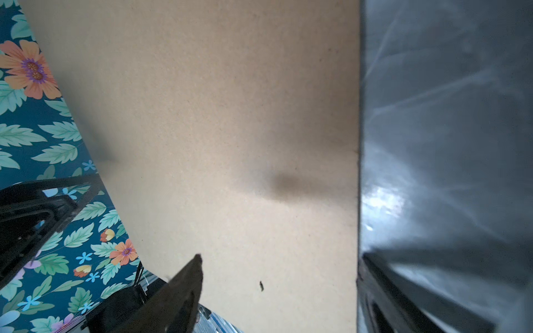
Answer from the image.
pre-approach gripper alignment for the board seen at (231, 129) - left: 2.4 centimeters; up: 5.7 centimeters
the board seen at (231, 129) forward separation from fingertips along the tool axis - 3.5 centimeters
